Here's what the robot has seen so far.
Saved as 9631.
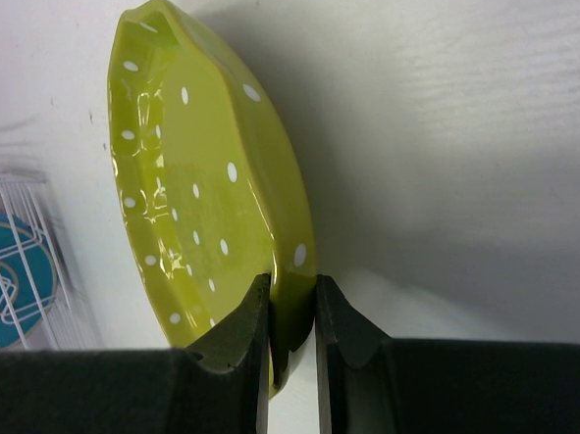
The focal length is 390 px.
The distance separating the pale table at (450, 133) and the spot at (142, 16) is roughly 0.136 meters.
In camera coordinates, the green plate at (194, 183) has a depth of 0.210 meters.
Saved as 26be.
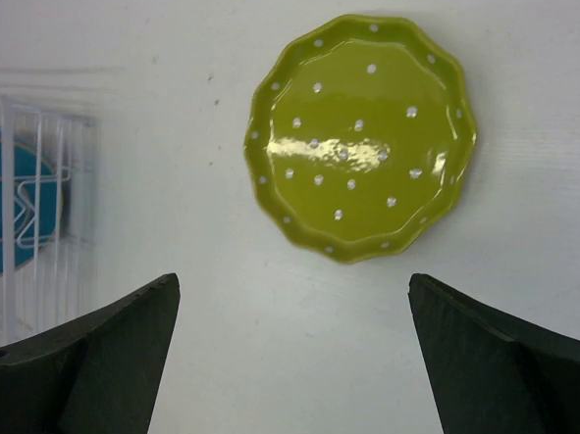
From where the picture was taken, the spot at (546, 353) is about 0.070 meters away.
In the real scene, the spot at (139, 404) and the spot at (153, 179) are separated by 0.384 meters, point to point.
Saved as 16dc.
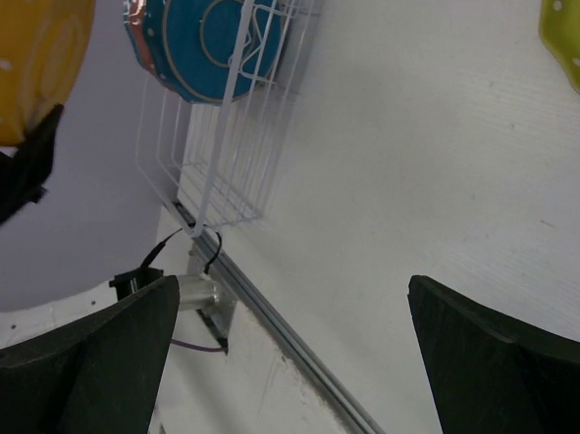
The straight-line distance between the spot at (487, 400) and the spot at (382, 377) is 0.347 meters.
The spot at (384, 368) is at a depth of 0.403 meters.
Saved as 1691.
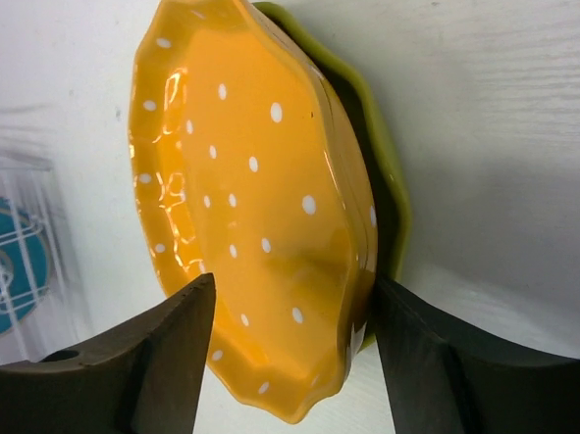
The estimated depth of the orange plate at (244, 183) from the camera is 0.182 meters.
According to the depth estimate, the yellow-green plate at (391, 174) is 0.139 meters from the camera.
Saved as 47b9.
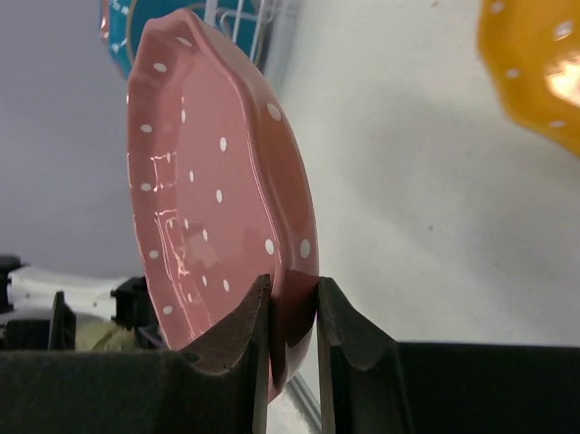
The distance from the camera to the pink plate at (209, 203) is 0.204 meters.
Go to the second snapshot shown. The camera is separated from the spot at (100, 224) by 0.524 meters.
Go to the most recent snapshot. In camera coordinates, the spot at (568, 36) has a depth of 0.200 meters.
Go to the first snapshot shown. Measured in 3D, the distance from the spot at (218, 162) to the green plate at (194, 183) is 0.034 meters.
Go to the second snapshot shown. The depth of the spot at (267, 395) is 0.396 meters.
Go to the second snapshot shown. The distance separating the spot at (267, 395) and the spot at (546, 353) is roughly 0.371 meters.
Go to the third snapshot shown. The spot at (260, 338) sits 0.587 meters from the camera.
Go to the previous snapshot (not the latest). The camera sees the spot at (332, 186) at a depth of 0.116 meters.
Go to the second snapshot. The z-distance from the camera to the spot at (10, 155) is 0.422 meters.
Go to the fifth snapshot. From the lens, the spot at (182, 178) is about 0.233 meters away.
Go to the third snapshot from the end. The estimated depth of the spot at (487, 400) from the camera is 0.087 meters.
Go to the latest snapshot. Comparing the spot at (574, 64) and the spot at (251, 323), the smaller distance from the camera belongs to the spot at (251, 323).
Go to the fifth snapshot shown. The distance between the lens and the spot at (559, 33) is 0.203 meters.
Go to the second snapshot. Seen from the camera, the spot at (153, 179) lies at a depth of 0.463 meters.
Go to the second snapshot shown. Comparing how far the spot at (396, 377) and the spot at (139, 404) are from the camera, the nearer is the spot at (139, 404).
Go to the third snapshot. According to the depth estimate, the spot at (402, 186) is 0.389 meters from the camera.
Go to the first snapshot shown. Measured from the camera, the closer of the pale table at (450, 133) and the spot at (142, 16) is the pale table at (450, 133).
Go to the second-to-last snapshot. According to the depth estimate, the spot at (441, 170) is 0.147 meters from the camera.
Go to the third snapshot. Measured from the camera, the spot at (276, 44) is 0.520 meters away.
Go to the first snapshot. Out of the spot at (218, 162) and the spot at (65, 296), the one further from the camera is the spot at (65, 296).
